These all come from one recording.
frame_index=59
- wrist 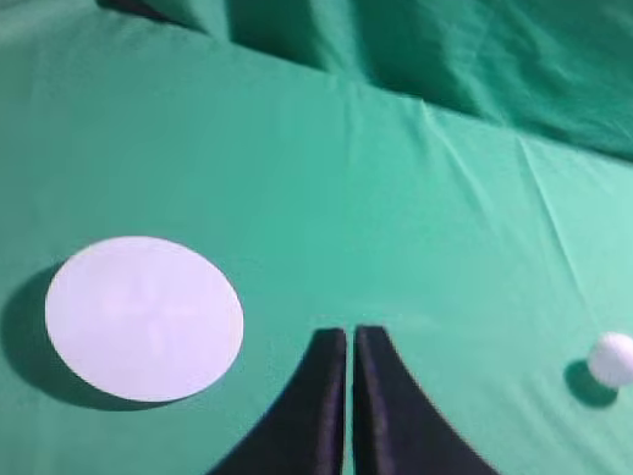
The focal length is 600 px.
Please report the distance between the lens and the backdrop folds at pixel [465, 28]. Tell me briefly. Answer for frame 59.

About 68.3cm.

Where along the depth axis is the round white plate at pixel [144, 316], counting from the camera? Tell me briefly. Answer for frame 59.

Looks like 37.5cm.

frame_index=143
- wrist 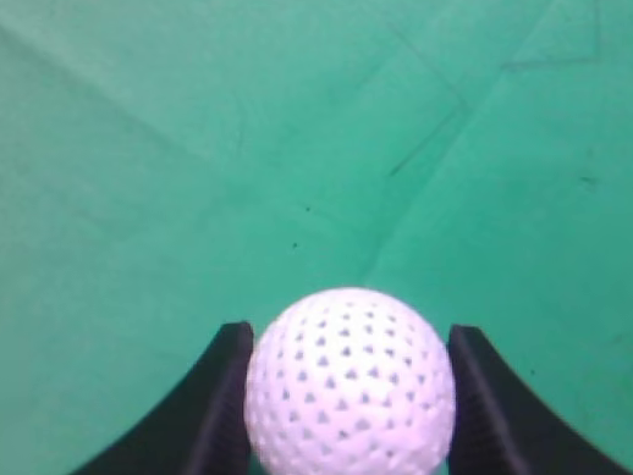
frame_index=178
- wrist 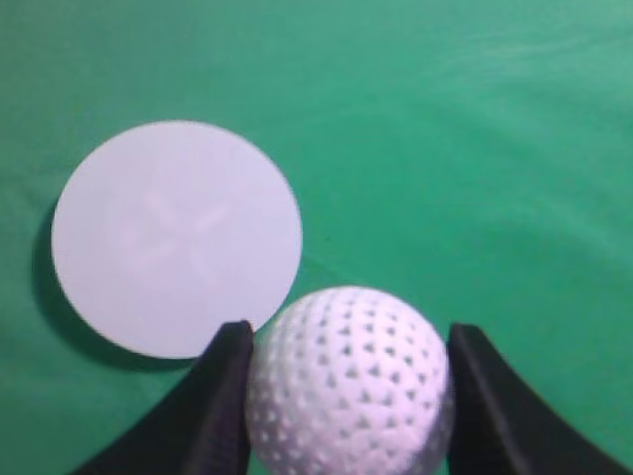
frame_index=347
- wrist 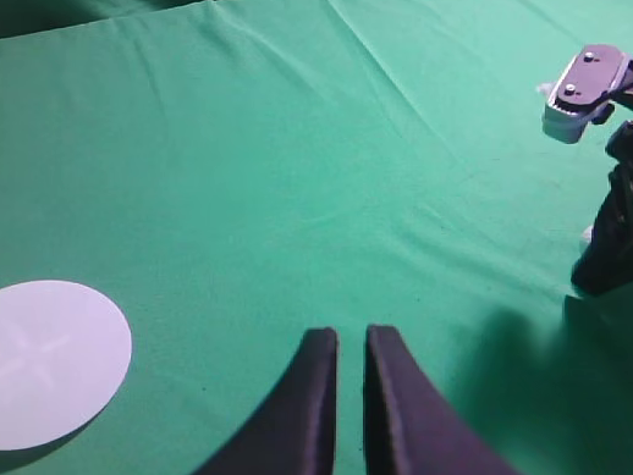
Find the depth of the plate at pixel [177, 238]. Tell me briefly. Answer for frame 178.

30.7cm or so.

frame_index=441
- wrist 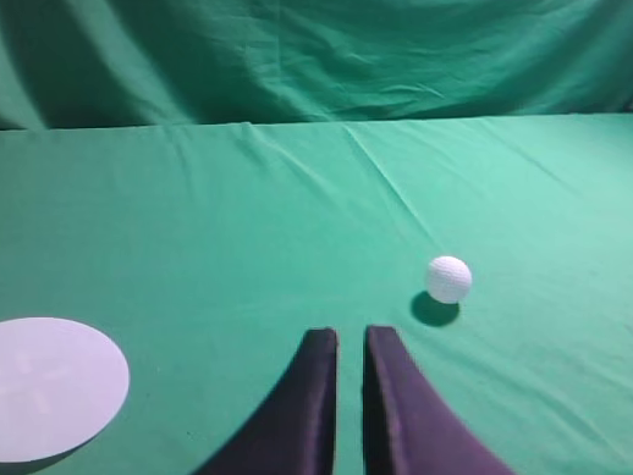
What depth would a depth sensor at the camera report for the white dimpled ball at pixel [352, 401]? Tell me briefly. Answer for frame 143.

9.6cm, roughly.

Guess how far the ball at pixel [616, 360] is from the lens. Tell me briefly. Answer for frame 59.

It's 42.9cm away.

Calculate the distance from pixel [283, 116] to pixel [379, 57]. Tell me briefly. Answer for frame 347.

approx 13.7cm

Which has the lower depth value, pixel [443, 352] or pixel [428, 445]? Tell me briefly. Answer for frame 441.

Pixel [428, 445] is closer.

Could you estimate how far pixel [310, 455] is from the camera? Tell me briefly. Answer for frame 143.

Estimated at 9.6cm.

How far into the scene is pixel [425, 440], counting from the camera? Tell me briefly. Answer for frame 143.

9.8cm, roughly.

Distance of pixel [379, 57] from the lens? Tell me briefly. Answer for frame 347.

I'd estimate 61.7cm.

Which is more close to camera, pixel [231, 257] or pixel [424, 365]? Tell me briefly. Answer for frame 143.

Pixel [424, 365] is nearer the lens.

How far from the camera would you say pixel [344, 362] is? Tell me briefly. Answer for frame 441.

It's roughly 45.0cm from the lens.

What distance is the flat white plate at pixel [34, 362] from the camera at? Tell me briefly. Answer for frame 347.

Roughly 39.2cm from the viewpoint.

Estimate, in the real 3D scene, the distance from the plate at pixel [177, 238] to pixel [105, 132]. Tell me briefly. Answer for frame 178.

About 6.8cm, straight-line.

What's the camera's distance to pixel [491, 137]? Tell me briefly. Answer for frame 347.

It's 53.6cm away.

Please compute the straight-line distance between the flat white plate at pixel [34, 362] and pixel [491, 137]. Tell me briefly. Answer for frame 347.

approx 40.1cm

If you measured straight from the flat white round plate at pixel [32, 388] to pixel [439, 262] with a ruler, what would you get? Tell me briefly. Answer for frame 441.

I'd say 30.9cm.

